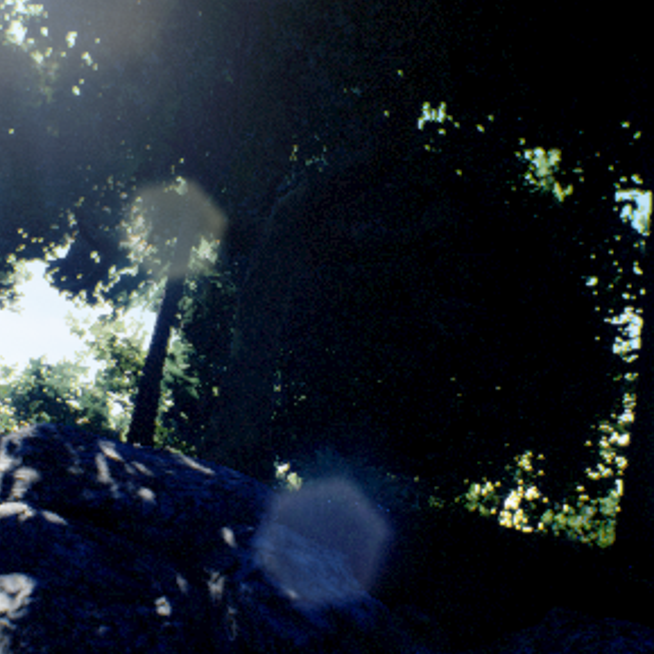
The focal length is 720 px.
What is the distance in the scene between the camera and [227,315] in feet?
116

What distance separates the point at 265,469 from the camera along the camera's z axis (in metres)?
24.4

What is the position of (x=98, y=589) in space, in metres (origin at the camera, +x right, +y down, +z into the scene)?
(-2.27, 2.61, 6.85)

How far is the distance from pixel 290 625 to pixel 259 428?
1836 centimetres

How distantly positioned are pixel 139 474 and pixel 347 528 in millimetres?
2747

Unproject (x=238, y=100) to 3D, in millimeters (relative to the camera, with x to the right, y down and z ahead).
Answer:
(-2759, -6827, 22190)

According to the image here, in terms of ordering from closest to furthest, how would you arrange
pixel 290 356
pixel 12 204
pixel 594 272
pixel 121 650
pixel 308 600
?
pixel 121 650 → pixel 308 600 → pixel 12 204 → pixel 594 272 → pixel 290 356

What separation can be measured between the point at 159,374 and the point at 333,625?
48.9 ft

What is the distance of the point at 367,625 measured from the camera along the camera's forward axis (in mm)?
6711

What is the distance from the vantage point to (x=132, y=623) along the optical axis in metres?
6.64

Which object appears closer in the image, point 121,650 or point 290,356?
point 121,650

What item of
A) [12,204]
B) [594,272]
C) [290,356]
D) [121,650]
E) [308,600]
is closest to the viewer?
[121,650]

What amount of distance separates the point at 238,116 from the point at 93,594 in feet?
59.9

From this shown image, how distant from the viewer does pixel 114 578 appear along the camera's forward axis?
7.07 m

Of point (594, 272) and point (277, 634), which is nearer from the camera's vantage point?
point (277, 634)

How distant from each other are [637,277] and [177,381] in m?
23.2

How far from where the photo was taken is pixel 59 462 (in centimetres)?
874

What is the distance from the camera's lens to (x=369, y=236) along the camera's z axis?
27.3 meters

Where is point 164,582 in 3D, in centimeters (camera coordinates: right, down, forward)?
(-170, 266, 724)

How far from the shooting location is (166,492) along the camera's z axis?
8.62 meters

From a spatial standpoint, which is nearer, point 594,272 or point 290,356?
point 594,272

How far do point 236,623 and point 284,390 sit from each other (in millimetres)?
31772

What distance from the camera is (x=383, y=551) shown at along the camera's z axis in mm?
8818
